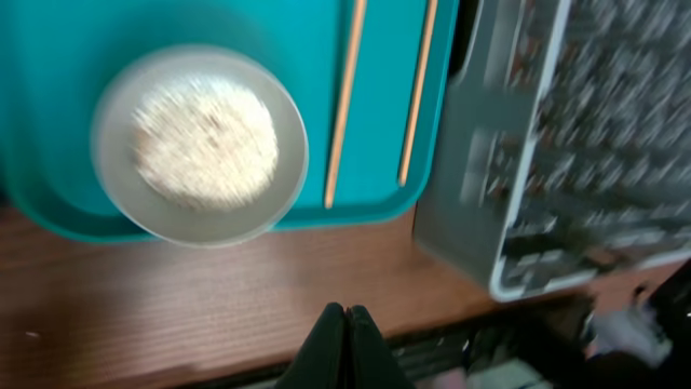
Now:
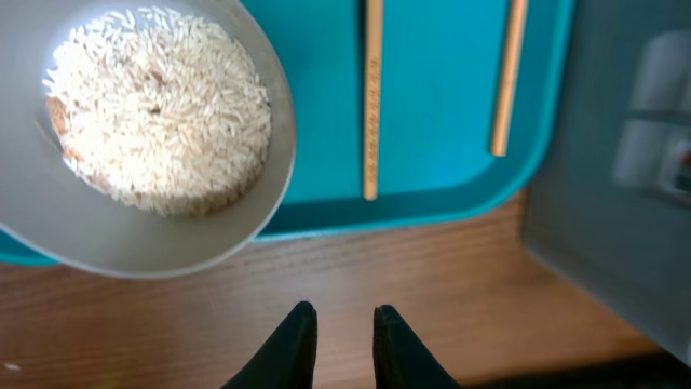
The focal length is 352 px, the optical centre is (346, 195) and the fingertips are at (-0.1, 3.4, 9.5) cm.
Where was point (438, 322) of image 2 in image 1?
[361, 293]
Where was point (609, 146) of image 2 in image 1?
[457, 183]
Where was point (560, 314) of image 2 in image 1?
[434, 288]
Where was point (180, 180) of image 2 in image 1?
[220, 189]
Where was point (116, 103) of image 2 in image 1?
[187, 136]
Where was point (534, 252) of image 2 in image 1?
[421, 244]
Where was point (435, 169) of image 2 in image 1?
[366, 191]
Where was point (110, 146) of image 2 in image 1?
[178, 164]
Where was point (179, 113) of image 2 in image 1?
[227, 146]
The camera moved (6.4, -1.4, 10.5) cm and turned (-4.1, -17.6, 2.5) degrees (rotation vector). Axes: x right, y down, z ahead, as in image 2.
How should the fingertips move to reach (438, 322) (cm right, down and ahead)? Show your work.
In image 1: (361, 293)
Lens distortion: small
With the camera's turn undone = (361, 293) rotated by (4.1, 17.6, -2.5) degrees = (477, 268)
Shift in y = 268 - 322 = -54 px
Pixels from centre = 268 - 195 = 73 px
Depth = (focal length · move down - pixels from centre · move ahead) / shift = (352 · (-1.4) - 73 · 10.5) / (-54) = (-492.8 - 766.5) / (-54) = -1259.3 / (-54) = 23.3 cm
Right of the camera = (x - centre x) · depth / focal length = (438 - 346) · 23.3 / 352 = 6.1 cm
Down from the camera = (y - centre y) · depth / focal length = (322 - 195) · 23.3 / 352 = 8.4 cm
Offset = (right, down, depth) - fingertips = (6.1, 8.4, 23.3) - (-0.1, 3.4, 9.5) = (6.2, 5.0, 13.8) cm
Is that point where the fingertips would close? no
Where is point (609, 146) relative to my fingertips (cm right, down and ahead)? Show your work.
In image 1: (457, 183)
Lens distortion: small, but the parallax is too slight for a reliable depth
Estimated depth ≈ 15.9 cm
Right of the camera = (x - centre x) · depth / focal length = (609 - 346) · 15.9 / 352 = 11.9 cm
Down from the camera = (y - centre y) · depth / focal length = (146 - 195) · 15.9 / 352 = -2.2 cm
Offset = (right, down, depth) - fingertips = (11.9, -2.2, 15.9) - (-0.1, 3.4, 9.5) = (12.0, -5.6, 6.4) cm
Is that point where the fingertips would close? no
